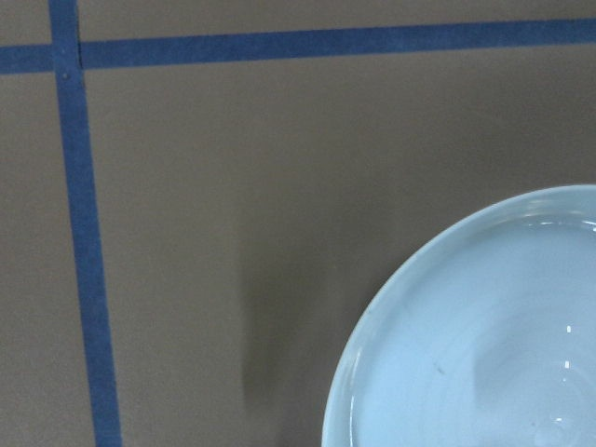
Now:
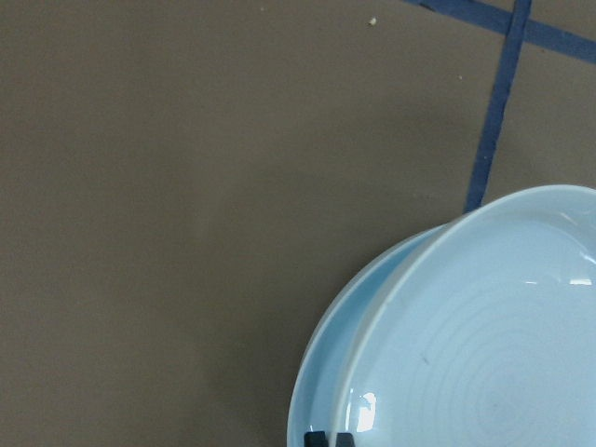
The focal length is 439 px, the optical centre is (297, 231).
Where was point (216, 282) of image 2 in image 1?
out of view
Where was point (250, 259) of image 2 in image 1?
out of view
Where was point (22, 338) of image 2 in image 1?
out of view
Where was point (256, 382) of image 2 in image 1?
out of view
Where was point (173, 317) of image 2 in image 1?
out of view
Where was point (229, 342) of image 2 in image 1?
out of view
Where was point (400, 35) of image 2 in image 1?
out of view
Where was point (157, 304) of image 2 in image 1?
out of view
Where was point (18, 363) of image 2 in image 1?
out of view
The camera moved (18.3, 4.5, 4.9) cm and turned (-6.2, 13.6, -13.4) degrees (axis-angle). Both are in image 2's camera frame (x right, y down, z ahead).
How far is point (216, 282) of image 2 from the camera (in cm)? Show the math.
In image 1: out of view, so can't triangulate
Depth ≈ 19.2 cm
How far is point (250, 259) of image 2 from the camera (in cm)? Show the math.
In image 1: out of view, so can't triangulate
Depth ≈ 19.4 cm
